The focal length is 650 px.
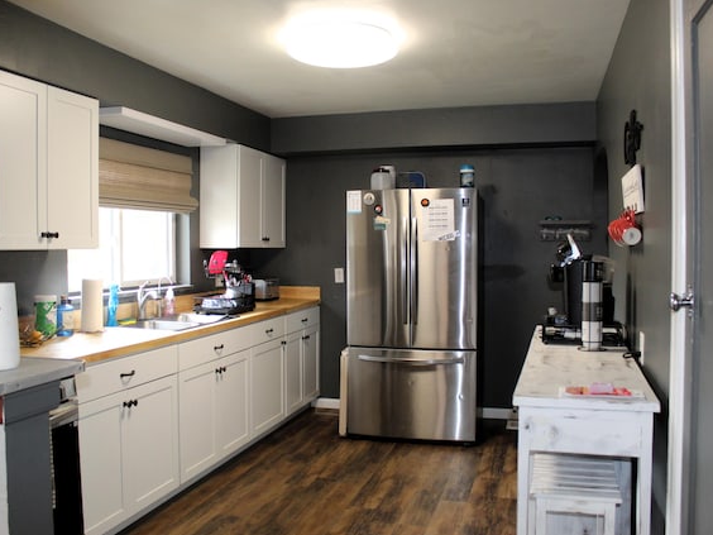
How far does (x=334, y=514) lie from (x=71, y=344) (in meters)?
1.48

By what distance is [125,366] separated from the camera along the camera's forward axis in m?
2.88

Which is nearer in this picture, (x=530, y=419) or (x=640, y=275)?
(x=530, y=419)

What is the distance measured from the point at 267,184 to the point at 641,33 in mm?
3052

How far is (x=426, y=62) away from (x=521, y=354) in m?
2.36

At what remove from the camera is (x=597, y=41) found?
3.23 meters

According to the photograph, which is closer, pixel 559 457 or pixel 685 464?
pixel 685 464

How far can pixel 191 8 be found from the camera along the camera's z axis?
2758 mm

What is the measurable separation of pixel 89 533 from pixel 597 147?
3791 mm

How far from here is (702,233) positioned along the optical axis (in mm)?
1723

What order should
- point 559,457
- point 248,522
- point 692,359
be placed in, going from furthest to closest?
point 248,522 → point 559,457 → point 692,359

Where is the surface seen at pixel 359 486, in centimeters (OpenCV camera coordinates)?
(2, 120, 359)

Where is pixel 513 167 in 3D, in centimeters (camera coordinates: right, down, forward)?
(117, -75, 488)

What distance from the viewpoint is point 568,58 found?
353 cm

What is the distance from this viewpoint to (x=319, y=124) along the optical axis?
4.94 m

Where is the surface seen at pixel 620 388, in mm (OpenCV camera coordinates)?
(839, 386, 2085)

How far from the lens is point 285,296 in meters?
5.38

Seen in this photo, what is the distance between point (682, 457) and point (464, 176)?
111 inches

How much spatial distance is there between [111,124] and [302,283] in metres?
2.17

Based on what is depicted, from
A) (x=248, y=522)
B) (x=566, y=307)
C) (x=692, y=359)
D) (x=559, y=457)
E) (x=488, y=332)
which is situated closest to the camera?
(x=692, y=359)

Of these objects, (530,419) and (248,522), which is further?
(248,522)

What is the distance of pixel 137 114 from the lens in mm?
3444

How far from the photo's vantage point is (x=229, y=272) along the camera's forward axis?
14.8 feet
